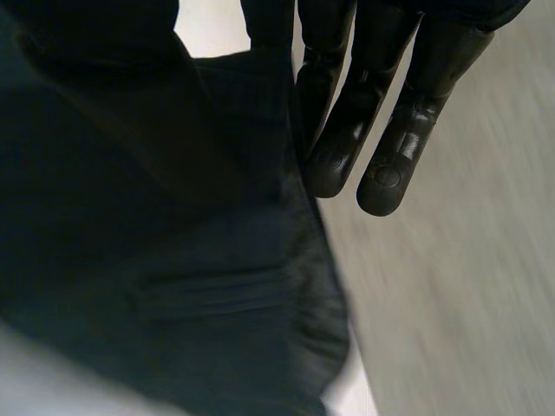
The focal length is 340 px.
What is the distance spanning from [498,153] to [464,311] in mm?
248

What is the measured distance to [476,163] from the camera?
52.2 cm

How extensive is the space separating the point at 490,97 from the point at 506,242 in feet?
0.72

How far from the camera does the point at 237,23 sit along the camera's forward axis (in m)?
0.63

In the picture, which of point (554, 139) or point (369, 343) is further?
point (369, 343)

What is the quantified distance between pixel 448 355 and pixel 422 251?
16.9 centimetres

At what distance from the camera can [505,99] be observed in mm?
504

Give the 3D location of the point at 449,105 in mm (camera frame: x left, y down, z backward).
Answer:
(-279, -159, -540)

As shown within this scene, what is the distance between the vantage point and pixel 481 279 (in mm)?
519

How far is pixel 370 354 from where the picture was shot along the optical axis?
602mm

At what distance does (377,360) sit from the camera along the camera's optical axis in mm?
596

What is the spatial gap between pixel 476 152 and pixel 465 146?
19 millimetres

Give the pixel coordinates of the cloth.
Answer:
(173, 261)

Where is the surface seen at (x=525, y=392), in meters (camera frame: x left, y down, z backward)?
(-0.365, 0.272, -0.492)

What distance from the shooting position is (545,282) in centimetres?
48.0

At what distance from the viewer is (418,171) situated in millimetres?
564
